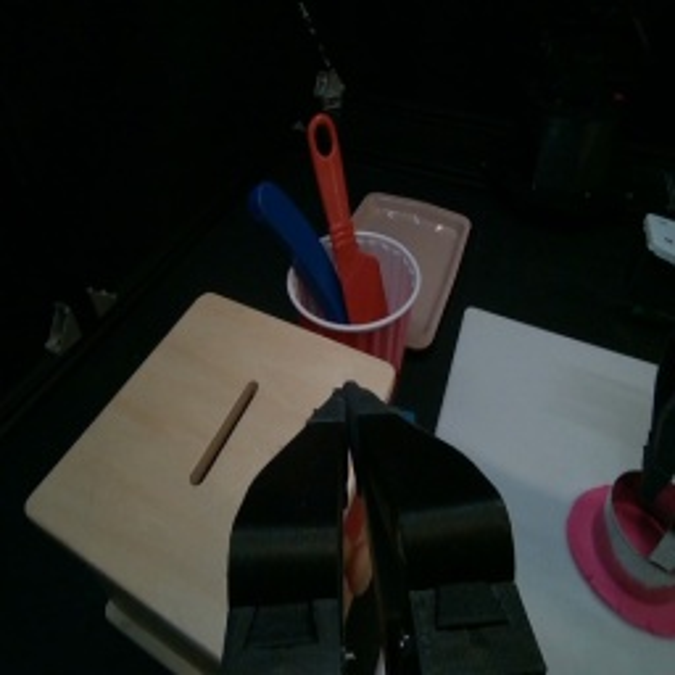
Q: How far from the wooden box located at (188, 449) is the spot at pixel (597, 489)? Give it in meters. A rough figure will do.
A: Just about 0.30 meters.
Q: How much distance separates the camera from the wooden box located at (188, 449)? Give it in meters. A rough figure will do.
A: Maybe 0.22 meters.
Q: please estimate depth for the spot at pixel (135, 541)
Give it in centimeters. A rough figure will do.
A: Roughly 19 centimeters.
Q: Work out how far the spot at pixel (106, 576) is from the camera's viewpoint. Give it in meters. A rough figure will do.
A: About 0.19 meters.
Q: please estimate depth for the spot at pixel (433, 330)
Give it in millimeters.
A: Depth: 416 millimeters.
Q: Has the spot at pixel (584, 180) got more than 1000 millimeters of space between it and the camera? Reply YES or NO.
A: NO
